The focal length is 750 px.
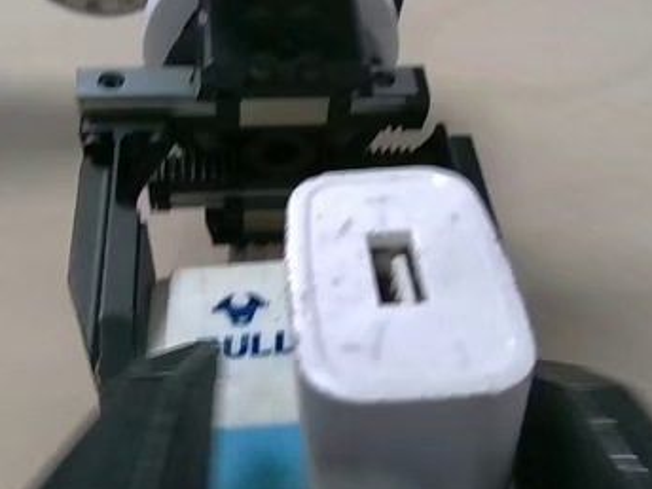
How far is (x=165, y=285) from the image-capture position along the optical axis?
0.138 meters

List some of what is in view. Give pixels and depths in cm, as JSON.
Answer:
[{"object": "charger", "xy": [412, 397], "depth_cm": 6.8}]

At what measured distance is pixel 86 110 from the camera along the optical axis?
0.489 feet

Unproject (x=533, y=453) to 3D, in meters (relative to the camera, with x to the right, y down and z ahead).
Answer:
(0.024, 0.024, 0.085)

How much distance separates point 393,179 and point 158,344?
0.180ft

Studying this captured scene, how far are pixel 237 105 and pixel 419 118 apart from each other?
3.8 centimetres

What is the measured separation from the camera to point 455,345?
0.072m

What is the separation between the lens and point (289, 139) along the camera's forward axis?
158 mm

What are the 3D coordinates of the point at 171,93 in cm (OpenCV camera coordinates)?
(-3.1, -3.0, 15.0)

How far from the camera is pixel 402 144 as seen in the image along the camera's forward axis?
7.16 inches

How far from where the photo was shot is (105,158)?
0.494 feet

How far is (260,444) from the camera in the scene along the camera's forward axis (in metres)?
0.107

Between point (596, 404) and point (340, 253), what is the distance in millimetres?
32

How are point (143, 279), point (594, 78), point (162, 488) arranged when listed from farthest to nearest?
1. point (594, 78)
2. point (143, 279)
3. point (162, 488)

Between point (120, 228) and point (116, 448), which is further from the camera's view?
point (120, 228)

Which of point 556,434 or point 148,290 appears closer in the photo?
point 556,434

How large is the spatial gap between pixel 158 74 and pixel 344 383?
104 mm

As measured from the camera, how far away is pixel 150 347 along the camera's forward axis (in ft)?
0.419
